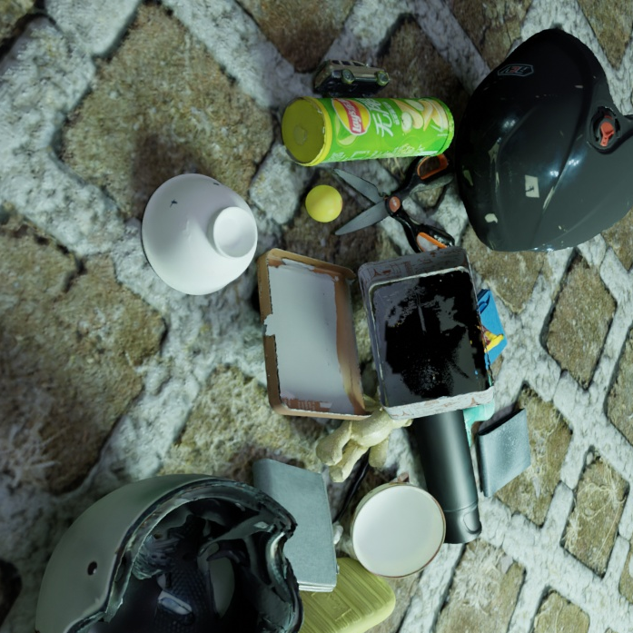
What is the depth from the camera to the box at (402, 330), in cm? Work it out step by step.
Edge pixels: (263, 333), (482, 333)
Actual size across the line of sight ≈ 24.2 cm
Apparent size = 482 - 263 = 219 px
Focal length ≈ 830 px
Distance = focal length * actual size / apparent size = 830 * 24.2 / 219 = 91.7 cm
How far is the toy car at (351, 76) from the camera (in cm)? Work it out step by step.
Edge pixels: (312, 80), (390, 80)
Actual size across the line of sight ≈ 8.8 cm
Apparent size = 390 - 312 = 78 px
Distance = focal length * actual size / apparent size = 830 * 8.8 / 78 = 93.6 cm
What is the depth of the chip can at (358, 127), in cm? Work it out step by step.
Edge pixels: (281, 131), (453, 131)
Actual size across the line of sight ≈ 19.6 cm
Apparent size = 453 - 281 = 172 px
Distance = focal length * actual size / apparent size = 830 * 19.6 / 172 = 94.6 cm
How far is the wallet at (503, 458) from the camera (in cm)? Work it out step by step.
Edge pixels: (523, 409), (485, 496)
Actual size across the line of sight ≈ 14.0 cm
Apparent size = sqrt((523 - 485)^2 + (496 - 409)^2) = 95 px
Distance = focal length * actual size / apparent size = 830 * 14.0 / 95 = 122.3 cm
